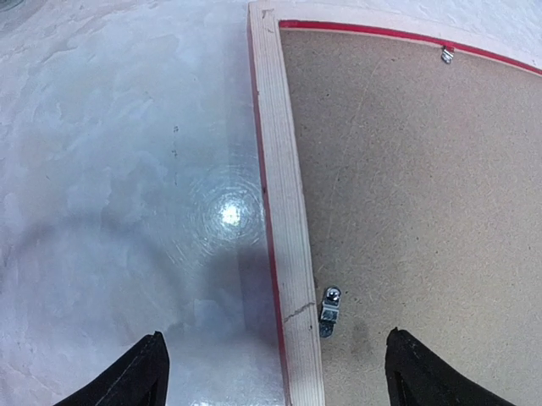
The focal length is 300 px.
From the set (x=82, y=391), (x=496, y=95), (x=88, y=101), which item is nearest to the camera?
(x=82, y=391)

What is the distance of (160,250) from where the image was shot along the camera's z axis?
13.3 cm

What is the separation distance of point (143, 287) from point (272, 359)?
0.071 meters

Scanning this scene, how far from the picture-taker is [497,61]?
0.175 m

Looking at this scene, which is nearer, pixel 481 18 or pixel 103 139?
pixel 103 139

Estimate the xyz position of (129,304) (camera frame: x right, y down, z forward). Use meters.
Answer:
(-0.068, 0.048, 0.127)

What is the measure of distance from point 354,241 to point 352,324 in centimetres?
4.2

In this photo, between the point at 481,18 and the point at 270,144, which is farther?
the point at 481,18

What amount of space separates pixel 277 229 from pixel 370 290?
6.0cm

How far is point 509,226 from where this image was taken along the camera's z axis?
0.157m

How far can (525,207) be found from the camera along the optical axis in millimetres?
161

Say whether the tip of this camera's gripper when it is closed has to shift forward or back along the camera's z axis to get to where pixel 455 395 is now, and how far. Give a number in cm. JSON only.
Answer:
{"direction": "back", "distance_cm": 4.2}

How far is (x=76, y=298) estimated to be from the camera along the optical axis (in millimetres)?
124

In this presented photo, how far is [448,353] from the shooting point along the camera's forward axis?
139mm

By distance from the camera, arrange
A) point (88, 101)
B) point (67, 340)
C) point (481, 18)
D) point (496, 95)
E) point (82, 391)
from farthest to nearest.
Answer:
point (481, 18), point (496, 95), point (88, 101), point (67, 340), point (82, 391)

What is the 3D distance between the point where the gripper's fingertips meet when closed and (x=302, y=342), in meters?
0.029

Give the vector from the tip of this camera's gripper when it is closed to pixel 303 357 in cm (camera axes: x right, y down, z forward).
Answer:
(1.3, 1.6, 2.4)

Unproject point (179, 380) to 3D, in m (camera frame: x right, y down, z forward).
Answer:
(-0.045, 0.086, 0.124)

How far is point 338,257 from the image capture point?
0.466ft

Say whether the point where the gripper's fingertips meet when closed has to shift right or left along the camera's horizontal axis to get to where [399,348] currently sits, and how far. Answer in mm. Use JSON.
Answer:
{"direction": "right", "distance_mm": 40}

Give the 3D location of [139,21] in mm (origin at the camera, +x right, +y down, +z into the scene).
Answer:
(-83, -115, 152)

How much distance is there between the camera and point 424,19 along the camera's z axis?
0.530 ft

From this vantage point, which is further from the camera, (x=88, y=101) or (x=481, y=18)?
(x=481, y=18)

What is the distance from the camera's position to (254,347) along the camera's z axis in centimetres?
13.1

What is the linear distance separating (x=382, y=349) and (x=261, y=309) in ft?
0.225

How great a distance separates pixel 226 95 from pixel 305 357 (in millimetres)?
133

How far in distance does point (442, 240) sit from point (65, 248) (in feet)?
0.668
